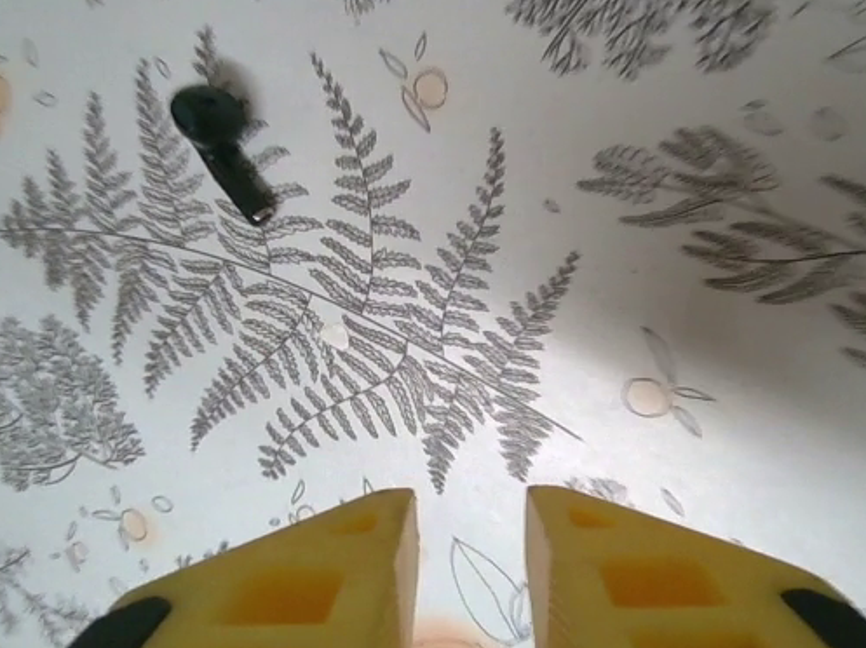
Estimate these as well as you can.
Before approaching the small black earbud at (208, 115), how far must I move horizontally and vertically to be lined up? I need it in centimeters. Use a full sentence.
For the TCP to aim directly at the small black earbud at (208, 115), the required in-plane correction is 5.5 cm left and 3.8 cm up.
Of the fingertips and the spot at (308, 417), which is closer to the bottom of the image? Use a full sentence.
The fingertips are nearer the bottom of the image than the spot at (308, 417).
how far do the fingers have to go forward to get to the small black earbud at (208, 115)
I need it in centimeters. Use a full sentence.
Projected onto the approach axis, the distance from the fingertips to the small black earbud at (208, 115) comes to 7.5 cm.
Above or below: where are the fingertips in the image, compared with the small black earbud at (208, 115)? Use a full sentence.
The fingertips appear below the small black earbud at (208, 115) in the image.
